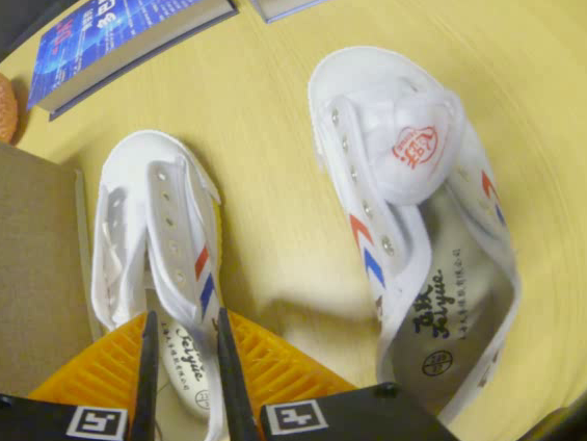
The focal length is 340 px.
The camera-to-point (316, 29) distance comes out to 0.250 m.
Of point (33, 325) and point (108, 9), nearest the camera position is point (33, 325).
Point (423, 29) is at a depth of 0.224 m.
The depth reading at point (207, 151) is 0.251 m.
